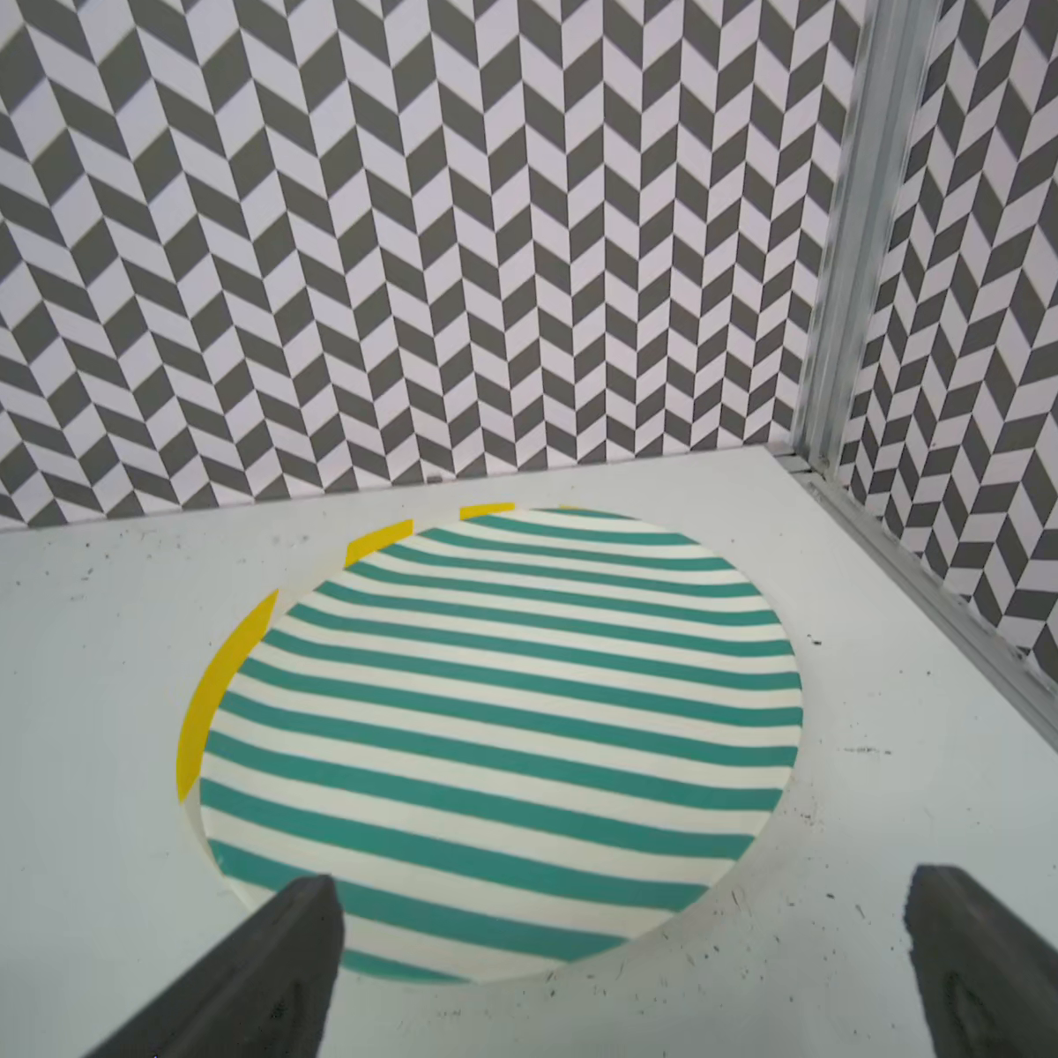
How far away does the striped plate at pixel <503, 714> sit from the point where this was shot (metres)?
~0.265 metres
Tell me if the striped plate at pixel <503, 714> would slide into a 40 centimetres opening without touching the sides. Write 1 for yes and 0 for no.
1
